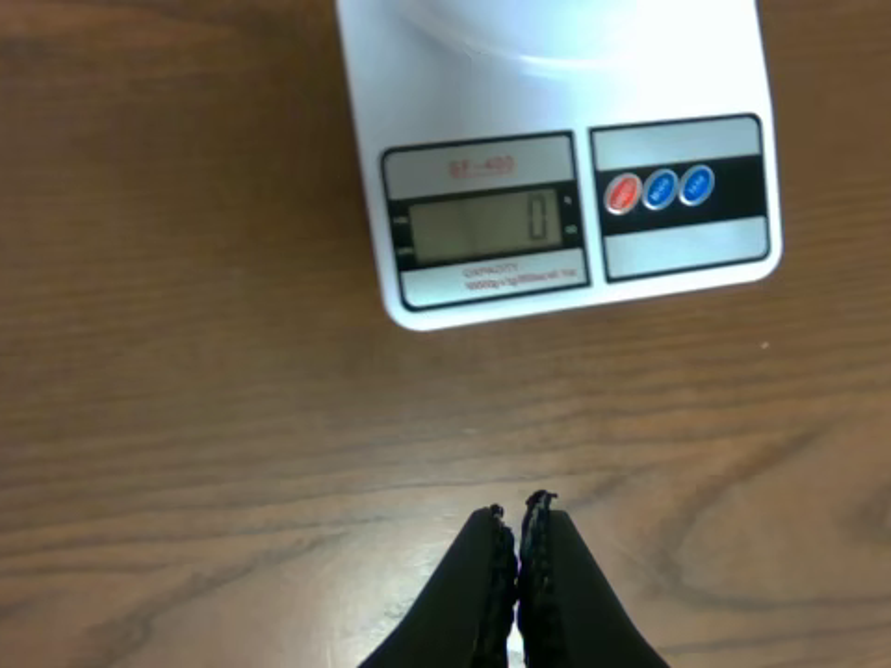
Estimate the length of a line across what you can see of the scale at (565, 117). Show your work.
Real size ≈ 15.1 cm
Edge pixels: (363, 168), (771, 108)
Size in the image = sqrt((771 - 363)^2 + (168 - 108)^2) = 412 px
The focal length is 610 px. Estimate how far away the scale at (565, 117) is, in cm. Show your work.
Depth = focal length * real size / size in the image = 610 * 15.1 / 412 = 22.4 cm
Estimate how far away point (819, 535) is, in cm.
25.0
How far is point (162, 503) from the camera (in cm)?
20.5
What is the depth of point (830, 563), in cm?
25.0
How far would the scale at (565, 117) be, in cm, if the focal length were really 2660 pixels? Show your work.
Depth = focal length * real size / size in the image = 2660 * 15.1 / 412 = 97.5 cm
